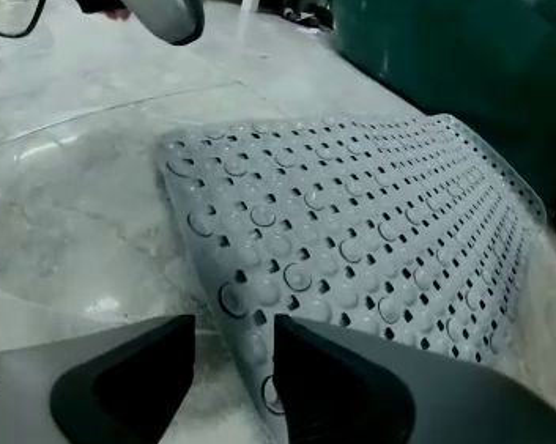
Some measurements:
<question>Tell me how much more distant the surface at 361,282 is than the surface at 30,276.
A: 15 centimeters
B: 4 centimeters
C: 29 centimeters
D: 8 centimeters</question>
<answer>D</answer>
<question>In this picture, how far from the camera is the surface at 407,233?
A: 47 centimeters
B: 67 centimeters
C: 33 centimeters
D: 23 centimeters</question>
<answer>D</answer>
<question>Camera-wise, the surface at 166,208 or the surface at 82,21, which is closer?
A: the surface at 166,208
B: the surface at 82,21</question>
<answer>A</answer>
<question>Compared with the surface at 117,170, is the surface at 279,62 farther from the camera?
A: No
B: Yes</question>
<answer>B</answer>
